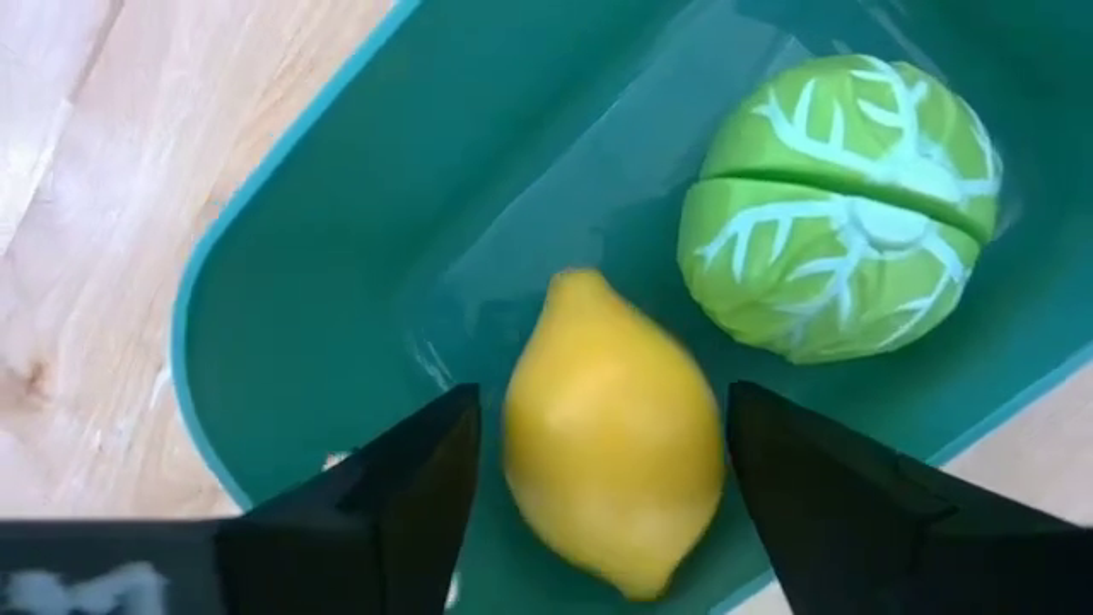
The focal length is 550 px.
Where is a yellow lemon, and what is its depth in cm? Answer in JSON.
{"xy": [607, 434], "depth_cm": 9.2}
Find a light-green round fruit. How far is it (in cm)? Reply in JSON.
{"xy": [837, 205], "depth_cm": 8.0}
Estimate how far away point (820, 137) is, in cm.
7.9
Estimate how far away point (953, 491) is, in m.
0.06
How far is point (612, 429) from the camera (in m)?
0.09
